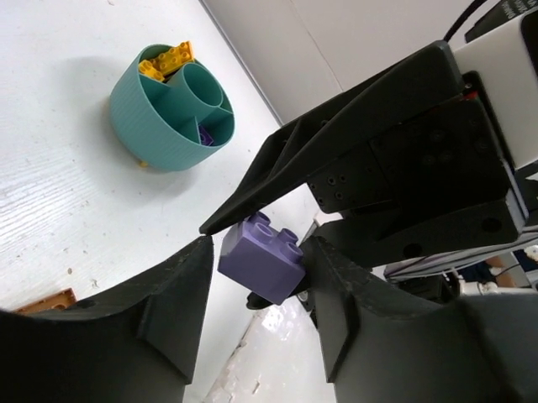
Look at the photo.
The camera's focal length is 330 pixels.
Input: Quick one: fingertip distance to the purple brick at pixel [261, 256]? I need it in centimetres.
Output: 1.6 cm
